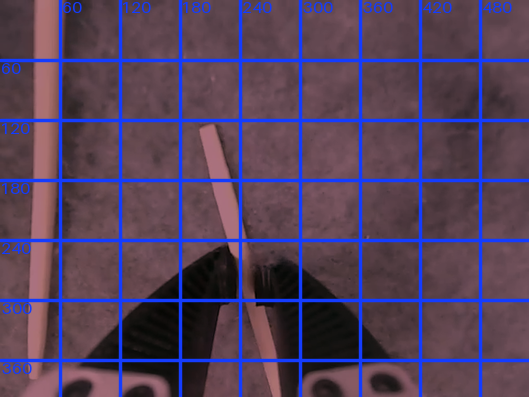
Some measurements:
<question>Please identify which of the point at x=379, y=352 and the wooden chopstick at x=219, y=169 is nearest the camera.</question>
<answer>The point at x=379, y=352</answer>
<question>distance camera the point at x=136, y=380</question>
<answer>2.9 in</answer>
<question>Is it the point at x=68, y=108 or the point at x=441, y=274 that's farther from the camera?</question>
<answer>The point at x=441, y=274</answer>
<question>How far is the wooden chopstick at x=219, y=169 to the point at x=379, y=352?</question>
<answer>2.8 in</answer>
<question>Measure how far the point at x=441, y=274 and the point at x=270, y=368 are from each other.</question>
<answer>3.1 in</answer>
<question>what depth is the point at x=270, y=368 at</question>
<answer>6.2 in</answer>
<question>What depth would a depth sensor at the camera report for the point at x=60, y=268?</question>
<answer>5.6 in</answer>
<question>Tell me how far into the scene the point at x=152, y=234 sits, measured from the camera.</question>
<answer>5.4 in</answer>
